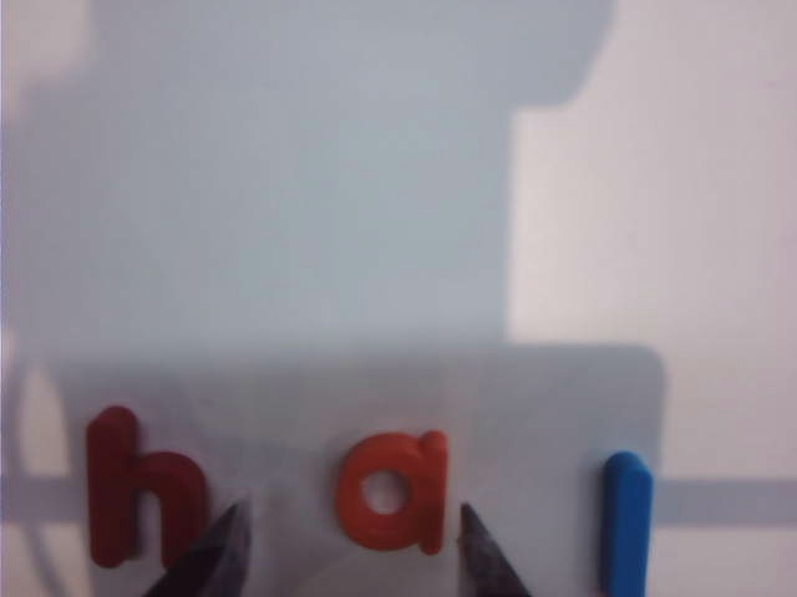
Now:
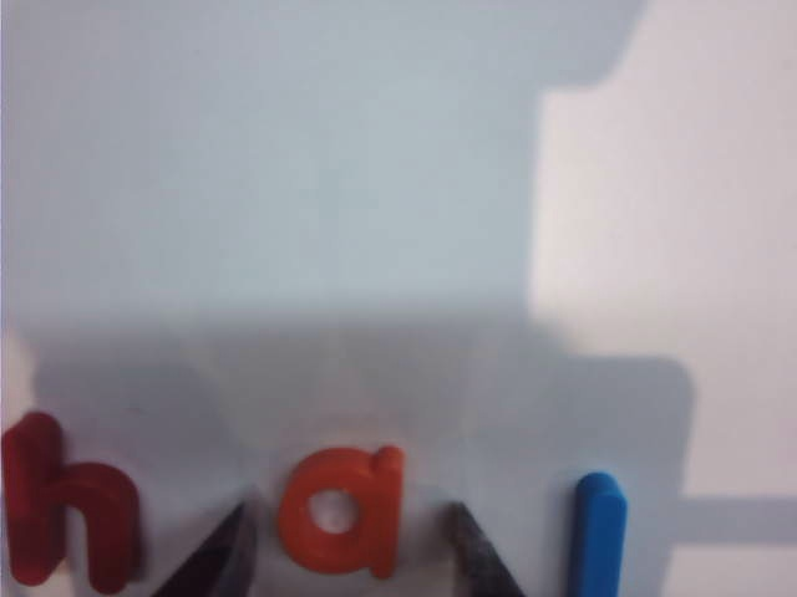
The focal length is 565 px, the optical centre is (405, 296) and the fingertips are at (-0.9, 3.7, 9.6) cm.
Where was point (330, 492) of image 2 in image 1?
[381, 473]
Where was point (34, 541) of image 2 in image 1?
[112, 524]
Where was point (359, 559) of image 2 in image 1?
[408, 536]
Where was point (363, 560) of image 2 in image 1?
[412, 537]
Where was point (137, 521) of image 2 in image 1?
[205, 504]
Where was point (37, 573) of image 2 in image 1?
[115, 555]
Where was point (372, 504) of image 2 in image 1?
[420, 484]
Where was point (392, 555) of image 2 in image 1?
[440, 531]
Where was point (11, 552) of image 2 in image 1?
[92, 534]
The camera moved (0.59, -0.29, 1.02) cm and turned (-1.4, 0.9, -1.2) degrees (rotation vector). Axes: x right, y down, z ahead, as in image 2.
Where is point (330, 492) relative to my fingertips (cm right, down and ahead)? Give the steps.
Same point in image 1: (381, 473)
Lens distortion: small
Corrected for the turn = (381, 473) rotated by (1.4, -0.9, 1.2) degrees = (369, 457)
Disparity in x = 369 − 330 = 39 px
Pixels from centre = 369 − 405 = -36 px
Depth = (focal length × move right − pixels from centre × move ahead) / disparity = (565 × 0.59 − (-36) × 1.02) / 39 = (333.35 − (-36.72)) / 39 = 370.07 / 39 = 9.5 cm
Right of the camera = (x − centre x) × depth / focal length = (330 − 405) × 9.5 / 565 = -1.3 cm
Down from the camera = (y − centre y) × depth / focal length = (492 − 296) × 9.5 / 565 = 3.3 cm
From the fingertips = (right, down, depth) − fingertips = (-1.3, 3.3, 9.5) − (-0.9, 3.7, 9.6) = (-0.4, -0.4, -0.1) cm
Would closing now pinch that exact spot? yes
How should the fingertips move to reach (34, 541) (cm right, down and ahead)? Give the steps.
Same point in image 1: (112, 524)
Lens distortion: small
Corrected for the turn = (112, 524) rotated by (1.4, -0.9, 1.2) degrees = (99, 504)
Disparity in x = 99 − 34 = 65 px
Pixels from centre = 99 − 405 = -306 px
Depth = (focal length × move right − pixels from centre × move ahead) / disparity = (565 × 0.59 − (-306) × 1.02) / 65 = (333.35 − (-312.12)) / 65 = 645.47 / 65 = 9.9 cm
Right of the camera = (x − centre x) × depth / focal length = (34 − 405) × 9.9 / 565 = -6.5 cm
Down from the camera = (y − centre y) × depth / focal length = (541 − 296) × 9.9 / 565 = 4.3 cm
From the fingertips = (right, down, depth) − fingertips = (-6.5, 4.3, 9.9) − (-0.9, 3.7, 9.6) = (-5.6, 0.6, 0.3) cm
Would closing now pinch that exact spot? no
